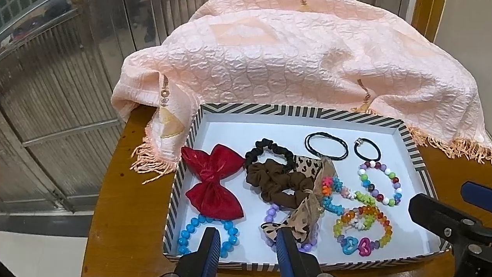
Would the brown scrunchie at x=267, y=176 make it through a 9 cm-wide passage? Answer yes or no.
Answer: yes
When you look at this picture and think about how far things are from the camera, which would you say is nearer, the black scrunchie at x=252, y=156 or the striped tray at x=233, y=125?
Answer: black scrunchie
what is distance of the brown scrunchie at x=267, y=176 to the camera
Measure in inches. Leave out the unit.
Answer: 11
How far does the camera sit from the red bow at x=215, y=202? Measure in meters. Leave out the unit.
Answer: 0.26
